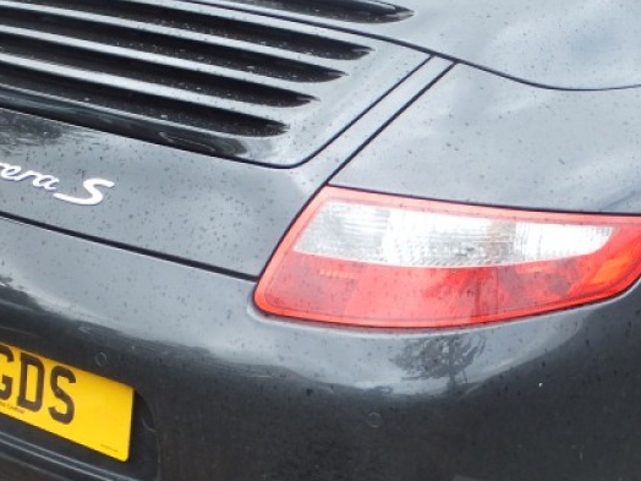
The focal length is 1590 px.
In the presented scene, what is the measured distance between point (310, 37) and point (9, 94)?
0.52m

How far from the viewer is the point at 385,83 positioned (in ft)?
8.08

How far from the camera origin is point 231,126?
246 centimetres

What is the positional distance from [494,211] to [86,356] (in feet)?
2.08

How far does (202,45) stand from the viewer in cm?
264

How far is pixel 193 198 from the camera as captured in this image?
7.77 feet

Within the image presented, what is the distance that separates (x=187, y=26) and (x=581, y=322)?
2.91 feet

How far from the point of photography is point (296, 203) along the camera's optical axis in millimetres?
2316

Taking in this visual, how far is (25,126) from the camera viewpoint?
2.60 m

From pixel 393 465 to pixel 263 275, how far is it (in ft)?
1.06

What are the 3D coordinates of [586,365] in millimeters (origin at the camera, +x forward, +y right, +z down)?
(2278, 382, 179)

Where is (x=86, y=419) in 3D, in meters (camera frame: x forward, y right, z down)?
(2.43, -0.35, 0.27)

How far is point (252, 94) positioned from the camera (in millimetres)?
2509

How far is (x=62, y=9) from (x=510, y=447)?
119 cm

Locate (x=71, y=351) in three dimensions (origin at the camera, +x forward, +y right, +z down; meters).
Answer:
(2.38, -0.36, 0.16)

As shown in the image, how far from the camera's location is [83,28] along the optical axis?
279 cm

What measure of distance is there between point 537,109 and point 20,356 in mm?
882

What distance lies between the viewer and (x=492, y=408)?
2.22 meters
